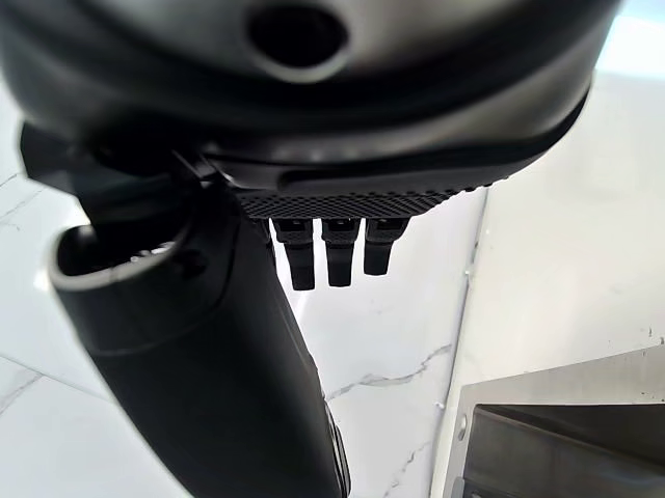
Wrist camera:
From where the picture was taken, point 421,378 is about 43.7 cm away.
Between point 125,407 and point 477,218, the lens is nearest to point 125,407.
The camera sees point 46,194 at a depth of 49.4 cm.
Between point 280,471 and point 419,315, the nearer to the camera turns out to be point 280,471.
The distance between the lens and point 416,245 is 51.2 cm.
